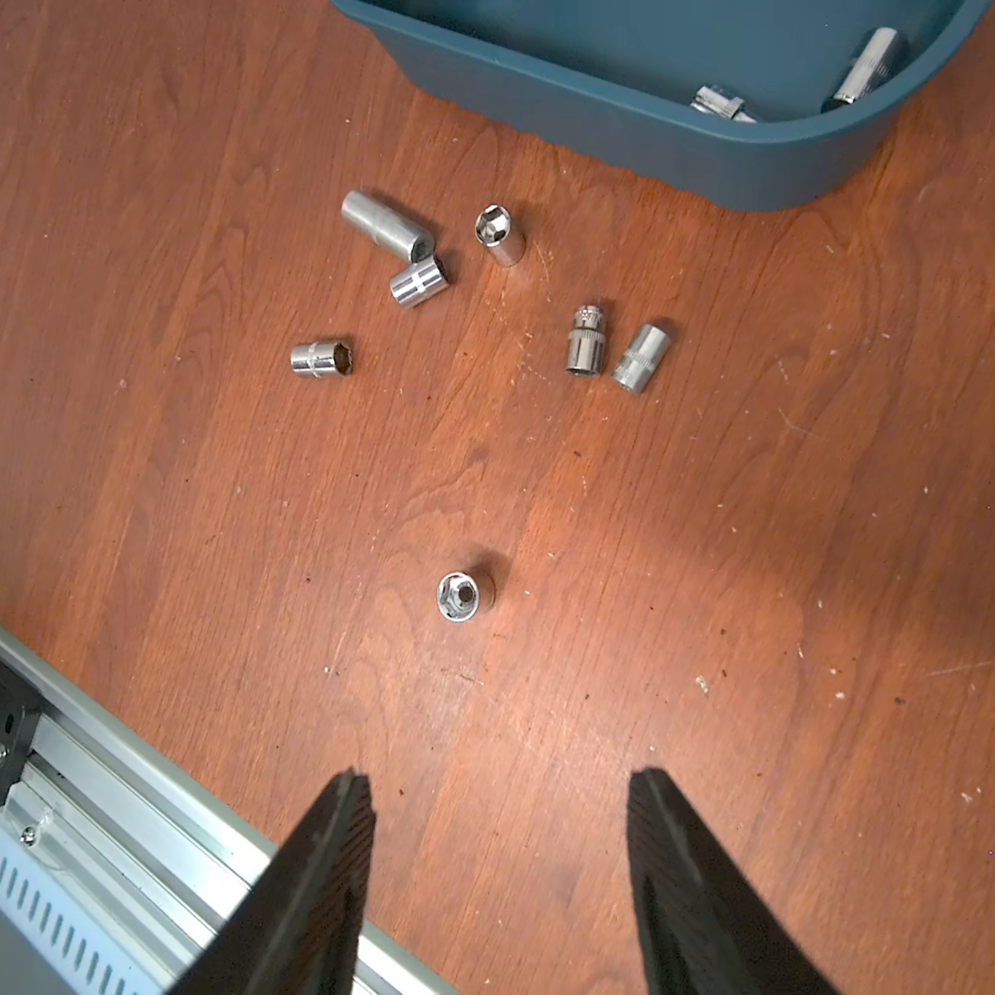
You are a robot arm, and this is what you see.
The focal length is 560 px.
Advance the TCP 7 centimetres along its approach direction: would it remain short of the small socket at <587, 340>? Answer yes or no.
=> Yes.
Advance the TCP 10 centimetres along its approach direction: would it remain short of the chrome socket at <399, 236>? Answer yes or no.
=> Yes.
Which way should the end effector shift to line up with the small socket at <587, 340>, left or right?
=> Right.
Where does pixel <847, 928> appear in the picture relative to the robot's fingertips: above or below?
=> Below.
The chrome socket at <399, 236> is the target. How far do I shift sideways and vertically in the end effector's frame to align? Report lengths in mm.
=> Left 53 millimetres, up 71 millimetres.
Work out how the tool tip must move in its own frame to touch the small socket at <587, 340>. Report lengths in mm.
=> Right 30 millimetres, up 38 millimetres, forward 165 millimetres.
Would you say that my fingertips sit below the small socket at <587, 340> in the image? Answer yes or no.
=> Yes.
